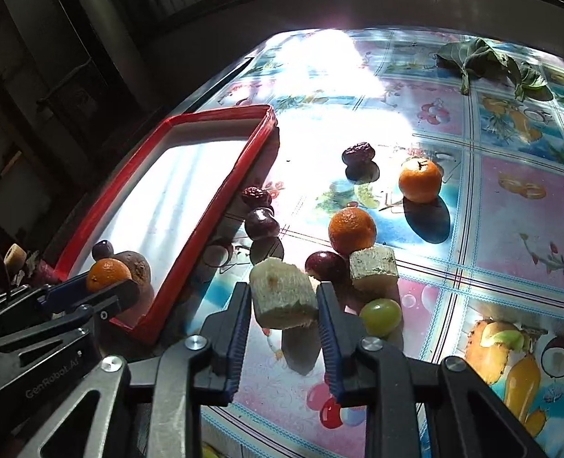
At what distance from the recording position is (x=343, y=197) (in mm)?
241

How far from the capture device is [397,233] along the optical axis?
8.01 inches

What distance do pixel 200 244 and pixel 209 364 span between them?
17.3 cm

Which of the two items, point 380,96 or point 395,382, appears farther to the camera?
point 380,96

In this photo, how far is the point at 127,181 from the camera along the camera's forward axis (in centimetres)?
36.0

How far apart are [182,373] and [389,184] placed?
0.222 metres

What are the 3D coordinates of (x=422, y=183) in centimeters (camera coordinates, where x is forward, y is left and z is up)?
(19.3, -10.6, 3.4)

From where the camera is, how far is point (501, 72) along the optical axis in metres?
0.291

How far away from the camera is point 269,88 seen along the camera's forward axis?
0.426 metres

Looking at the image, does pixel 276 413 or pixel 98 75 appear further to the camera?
pixel 98 75

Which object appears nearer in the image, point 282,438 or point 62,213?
point 282,438

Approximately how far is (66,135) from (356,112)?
171.2cm

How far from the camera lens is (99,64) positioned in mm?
1295

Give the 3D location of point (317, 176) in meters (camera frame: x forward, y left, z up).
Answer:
(0.266, -0.034, 0.051)

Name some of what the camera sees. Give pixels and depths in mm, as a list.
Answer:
- pale chunk [283,292]: 113 mm

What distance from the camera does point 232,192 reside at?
0.270m

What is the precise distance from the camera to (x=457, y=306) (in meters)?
0.156

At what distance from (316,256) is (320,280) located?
0.052ft
